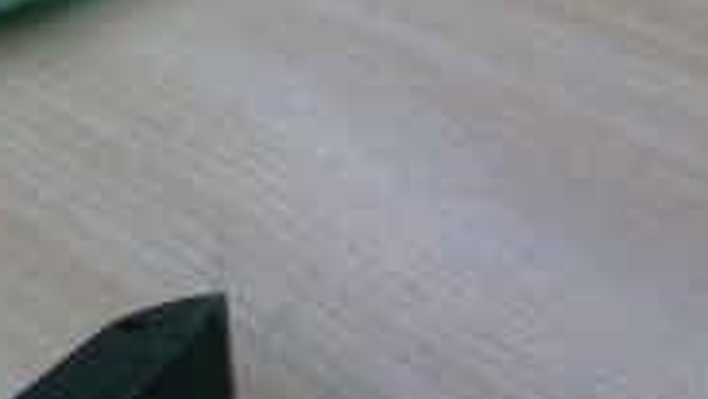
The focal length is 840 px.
range to point <59, 29> (inches): 5.8
camera-to-point <361, 172> distance (inches): 4.8
depth reading for point <179, 230> (inches): 4.8
closer: point <361, 315> or point <295, 25>: point <361, 315>
point <648, 358> z-depth (inches): 3.9
